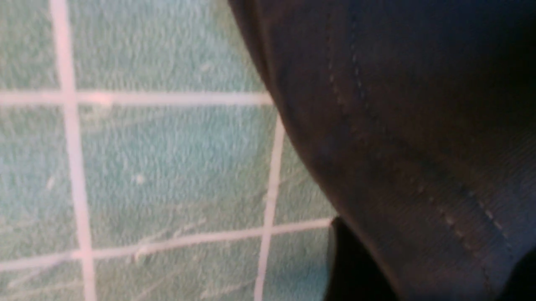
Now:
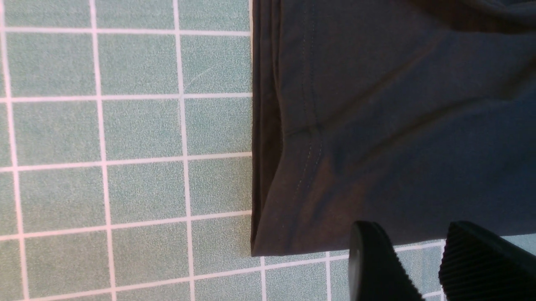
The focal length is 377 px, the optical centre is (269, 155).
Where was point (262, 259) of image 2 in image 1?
out of view
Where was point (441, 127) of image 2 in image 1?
out of view
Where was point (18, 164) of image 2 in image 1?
out of view
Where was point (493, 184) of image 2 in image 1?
out of view
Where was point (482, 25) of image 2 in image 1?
out of view
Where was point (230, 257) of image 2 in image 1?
out of view
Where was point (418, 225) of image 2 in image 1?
out of view
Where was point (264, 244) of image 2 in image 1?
out of view
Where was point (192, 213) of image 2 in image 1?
out of view
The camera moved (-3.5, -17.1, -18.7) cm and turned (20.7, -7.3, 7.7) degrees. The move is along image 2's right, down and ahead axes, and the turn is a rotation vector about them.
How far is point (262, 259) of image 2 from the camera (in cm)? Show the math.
Match in image 1: out of view, so can't triangulate
Depth by eye ≈ 25.7 cm
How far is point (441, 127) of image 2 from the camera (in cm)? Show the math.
Match in image 1: out of view, so can't triangulate
Depth by eye ≈ 28.3 cm
